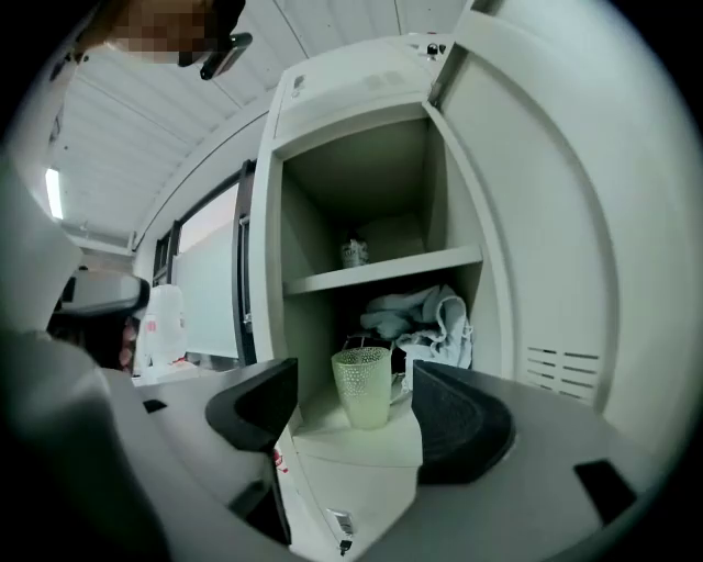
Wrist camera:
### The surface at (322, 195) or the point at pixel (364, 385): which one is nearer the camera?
the point at pixel (364, 385)

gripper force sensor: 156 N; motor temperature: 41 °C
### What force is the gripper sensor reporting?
The gripper force sensor reports 156 N.

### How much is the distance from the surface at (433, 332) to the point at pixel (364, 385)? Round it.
18 cm

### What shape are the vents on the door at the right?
They are thin, elongated horizontal slots.

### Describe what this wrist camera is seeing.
The gripper's two dark-tipped jaws point into an open, pale metal cabinet with a shelf across it. A light green speckled cup stands in the lower compartment in front of some crumpled cloth, and a small patterned item sits on the shelf above. A window and a lit ceiling light are visible to the left.

